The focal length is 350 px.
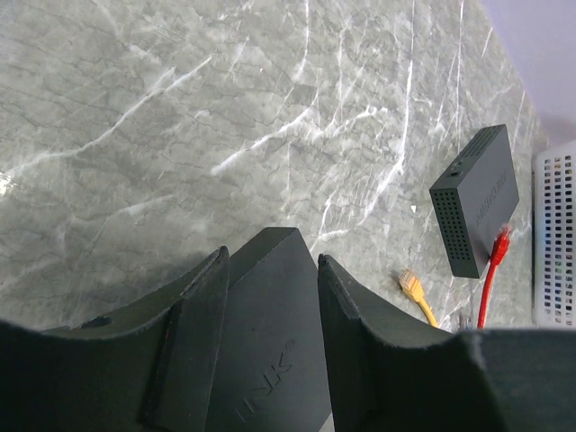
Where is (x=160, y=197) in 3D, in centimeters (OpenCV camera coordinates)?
(-5.5, -0.9, 15.5)

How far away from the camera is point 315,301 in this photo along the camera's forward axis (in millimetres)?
181

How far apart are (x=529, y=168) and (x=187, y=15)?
0.580m

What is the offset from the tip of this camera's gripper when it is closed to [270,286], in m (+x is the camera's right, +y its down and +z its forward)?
(-0.001, 0.013, 0.011)

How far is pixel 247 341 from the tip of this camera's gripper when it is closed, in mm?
37

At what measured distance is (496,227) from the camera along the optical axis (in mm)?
369

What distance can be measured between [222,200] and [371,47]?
0.177 metres

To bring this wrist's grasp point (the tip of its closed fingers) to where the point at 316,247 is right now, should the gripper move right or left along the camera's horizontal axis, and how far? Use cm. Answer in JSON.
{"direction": "right", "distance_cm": 2.4}

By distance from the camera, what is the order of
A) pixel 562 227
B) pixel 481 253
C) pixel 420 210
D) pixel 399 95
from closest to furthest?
pixel 399 95 → pixel 420 210 → pixel 481 253 → pixel 562 227

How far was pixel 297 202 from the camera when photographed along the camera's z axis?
0.210 m

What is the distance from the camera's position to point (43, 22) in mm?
126

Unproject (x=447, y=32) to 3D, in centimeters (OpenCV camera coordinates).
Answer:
(16.4, -18.9, 35.5)

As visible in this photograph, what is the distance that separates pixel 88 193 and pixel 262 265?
7.6 cm

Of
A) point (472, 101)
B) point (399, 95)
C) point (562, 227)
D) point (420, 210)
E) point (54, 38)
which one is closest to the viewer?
point (54, 38)

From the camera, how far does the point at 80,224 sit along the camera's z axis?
0.133m

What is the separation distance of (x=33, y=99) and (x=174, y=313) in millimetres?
99

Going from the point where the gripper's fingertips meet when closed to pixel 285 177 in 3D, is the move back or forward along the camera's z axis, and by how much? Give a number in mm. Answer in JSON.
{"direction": "forward", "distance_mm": 55}

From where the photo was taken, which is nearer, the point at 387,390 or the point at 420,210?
the point at 387,390

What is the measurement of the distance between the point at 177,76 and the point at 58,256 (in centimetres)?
9.2

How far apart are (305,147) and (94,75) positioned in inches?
4.63

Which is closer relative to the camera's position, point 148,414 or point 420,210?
point 148,414

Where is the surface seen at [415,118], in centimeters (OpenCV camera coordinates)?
(11.3, -8.7, 30.7)

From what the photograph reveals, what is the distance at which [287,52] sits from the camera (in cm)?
20.6

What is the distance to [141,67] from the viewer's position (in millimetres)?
149

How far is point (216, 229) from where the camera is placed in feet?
0.568

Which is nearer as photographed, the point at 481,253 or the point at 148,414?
the point at 148,414

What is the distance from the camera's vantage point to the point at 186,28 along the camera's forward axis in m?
0.164
